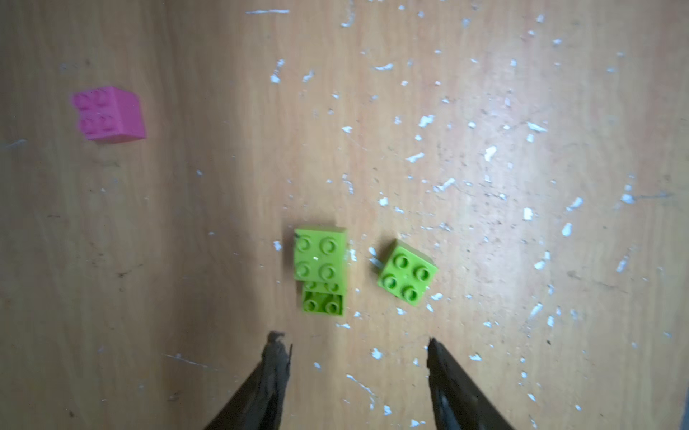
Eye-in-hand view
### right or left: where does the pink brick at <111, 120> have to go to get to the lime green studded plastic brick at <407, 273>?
right

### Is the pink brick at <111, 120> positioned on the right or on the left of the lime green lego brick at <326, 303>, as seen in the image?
left

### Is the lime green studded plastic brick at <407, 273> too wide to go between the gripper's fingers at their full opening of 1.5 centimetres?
yes

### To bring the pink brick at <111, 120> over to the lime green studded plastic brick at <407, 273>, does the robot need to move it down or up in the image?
down

